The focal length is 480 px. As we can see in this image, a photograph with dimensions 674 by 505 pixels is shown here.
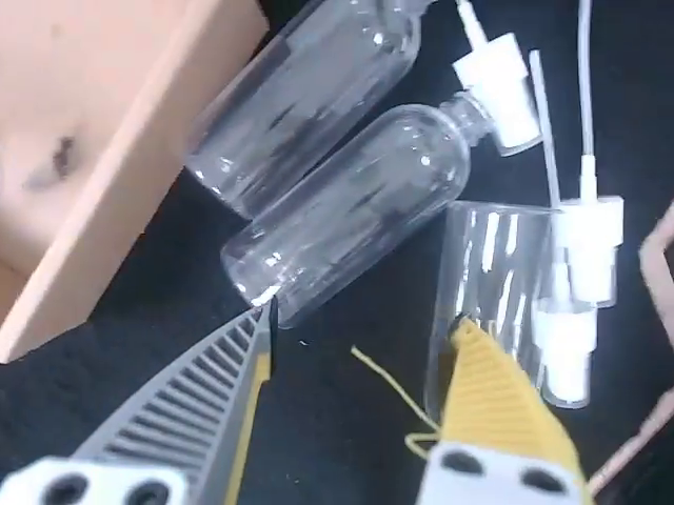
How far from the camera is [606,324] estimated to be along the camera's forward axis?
0.200 metres

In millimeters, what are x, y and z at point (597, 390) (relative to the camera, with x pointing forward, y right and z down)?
(202, 115, 61)

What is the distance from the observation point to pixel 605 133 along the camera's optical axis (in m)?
0.195

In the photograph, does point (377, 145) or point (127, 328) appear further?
point (127, 328)

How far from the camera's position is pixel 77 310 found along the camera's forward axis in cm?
20.0

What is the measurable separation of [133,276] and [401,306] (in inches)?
4.81

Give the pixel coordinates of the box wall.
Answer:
[116,190]

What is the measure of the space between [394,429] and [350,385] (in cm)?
2.7

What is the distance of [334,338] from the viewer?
0.212 m

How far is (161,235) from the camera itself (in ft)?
0.711

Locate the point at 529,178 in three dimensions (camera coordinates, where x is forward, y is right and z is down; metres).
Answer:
(0.199, 0.084, -0.028)

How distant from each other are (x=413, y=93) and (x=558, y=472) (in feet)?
0.528

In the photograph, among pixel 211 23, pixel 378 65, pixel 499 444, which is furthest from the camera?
pixel 378 65

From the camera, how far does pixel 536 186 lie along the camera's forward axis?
0.199 m

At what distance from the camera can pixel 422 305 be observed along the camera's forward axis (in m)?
0.206

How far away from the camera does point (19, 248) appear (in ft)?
0.729

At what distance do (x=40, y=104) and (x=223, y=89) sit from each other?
9.3 centimetres

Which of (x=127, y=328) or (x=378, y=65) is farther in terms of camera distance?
(x=127, y=328)
